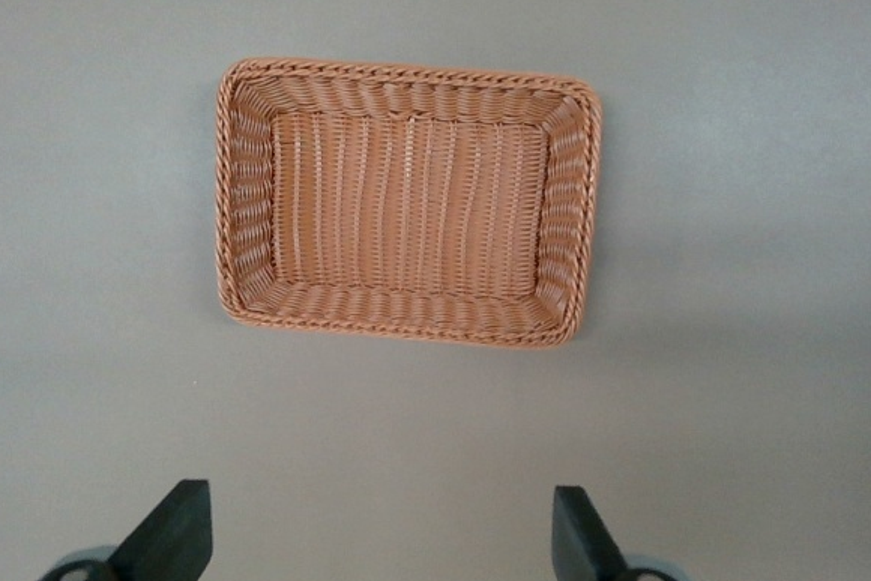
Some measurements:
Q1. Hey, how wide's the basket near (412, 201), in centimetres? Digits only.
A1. 24.3

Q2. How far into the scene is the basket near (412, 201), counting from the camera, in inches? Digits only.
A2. 23.0

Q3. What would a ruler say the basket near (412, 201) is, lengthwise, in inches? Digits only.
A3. 13.6

